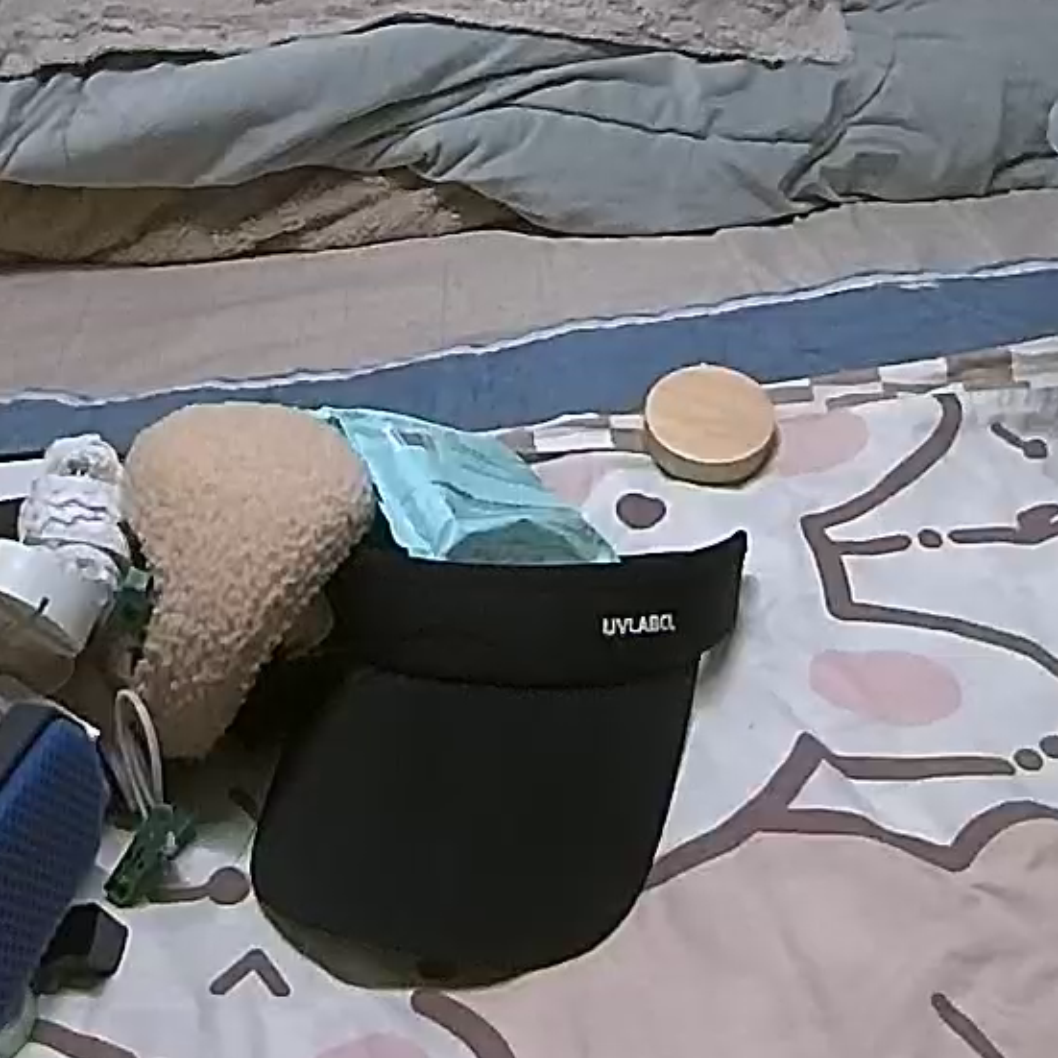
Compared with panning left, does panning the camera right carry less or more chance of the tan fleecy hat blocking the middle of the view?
Less.

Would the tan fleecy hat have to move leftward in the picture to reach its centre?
No.

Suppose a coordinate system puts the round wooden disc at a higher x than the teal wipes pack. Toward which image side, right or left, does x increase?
Right.

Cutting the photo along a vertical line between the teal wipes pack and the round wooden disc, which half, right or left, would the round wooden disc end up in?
Right.

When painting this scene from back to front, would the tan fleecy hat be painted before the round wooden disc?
No.

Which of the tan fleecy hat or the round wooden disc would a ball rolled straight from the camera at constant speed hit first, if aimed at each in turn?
The tan fleecy hat.

